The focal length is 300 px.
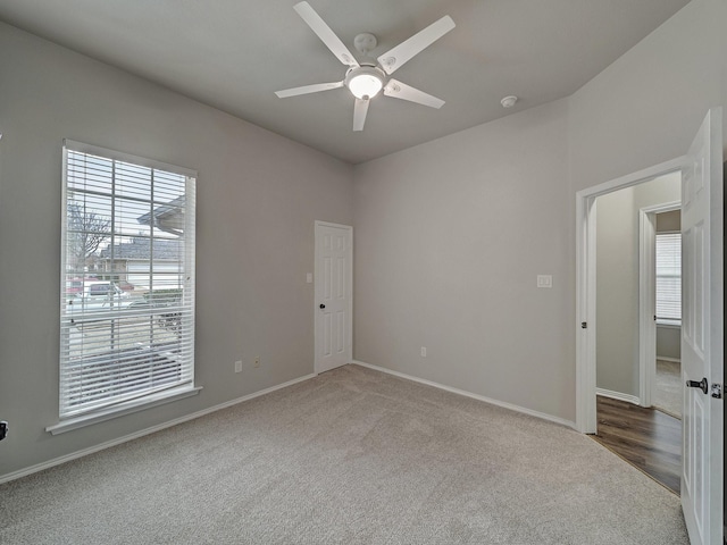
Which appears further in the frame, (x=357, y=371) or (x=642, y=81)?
(x=357, y=371)

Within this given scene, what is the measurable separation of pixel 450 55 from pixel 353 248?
2807mm

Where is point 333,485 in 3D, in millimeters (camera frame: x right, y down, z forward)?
(-197, 1395, 1995)

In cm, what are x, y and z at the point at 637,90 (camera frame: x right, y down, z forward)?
(192, -128, 213)

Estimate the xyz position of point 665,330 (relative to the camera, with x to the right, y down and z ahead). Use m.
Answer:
(4.85, 0.94, 4.90)

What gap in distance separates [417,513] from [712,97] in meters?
2.80

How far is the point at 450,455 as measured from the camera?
2309 millimetres

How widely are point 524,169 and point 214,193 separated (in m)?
3.11

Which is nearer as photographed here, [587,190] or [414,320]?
[587,190]

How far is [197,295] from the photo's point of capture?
2934 mm

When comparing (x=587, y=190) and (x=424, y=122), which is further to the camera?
(x=424, y=122)

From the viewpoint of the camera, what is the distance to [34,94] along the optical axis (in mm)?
2094

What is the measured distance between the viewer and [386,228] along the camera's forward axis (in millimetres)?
4254

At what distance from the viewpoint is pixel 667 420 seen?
112 inches

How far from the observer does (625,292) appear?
130 inches

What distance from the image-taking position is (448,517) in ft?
5.69

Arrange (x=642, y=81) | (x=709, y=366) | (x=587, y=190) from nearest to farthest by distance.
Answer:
1. (x=709, y=366)
2. (x=642, y=81)
3. (x=587, y=190)

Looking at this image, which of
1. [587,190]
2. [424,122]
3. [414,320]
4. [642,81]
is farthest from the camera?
[414,320]

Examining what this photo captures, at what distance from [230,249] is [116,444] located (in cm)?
188

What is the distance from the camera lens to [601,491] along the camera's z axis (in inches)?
76.2

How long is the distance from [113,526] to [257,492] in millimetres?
749

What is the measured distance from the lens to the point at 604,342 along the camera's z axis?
3.43 m

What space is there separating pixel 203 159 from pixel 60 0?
1303 millimetres
